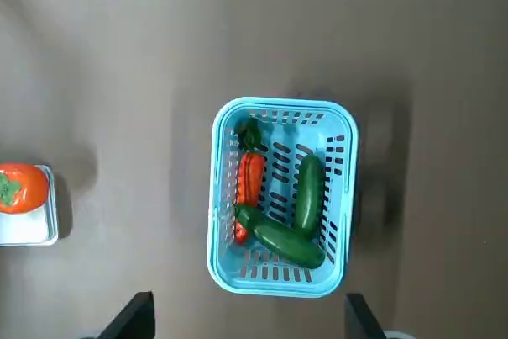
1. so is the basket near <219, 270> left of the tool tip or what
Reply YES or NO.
YES
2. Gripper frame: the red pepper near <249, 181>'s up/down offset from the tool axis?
Shift 9 millimeters up to line up.
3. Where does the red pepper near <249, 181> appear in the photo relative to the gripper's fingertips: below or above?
The red pepper near <249, 181> appears above the gripper's fingertips in the photo.
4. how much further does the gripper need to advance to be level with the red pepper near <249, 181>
The red pepper near <249, 181> is 407 millimeters ahead.
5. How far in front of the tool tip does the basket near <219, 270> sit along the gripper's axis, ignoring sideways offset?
Around 297 millimeters to go.
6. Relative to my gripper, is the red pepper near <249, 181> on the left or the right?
From what I can see, left.
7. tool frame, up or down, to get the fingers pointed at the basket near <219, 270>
It's down.
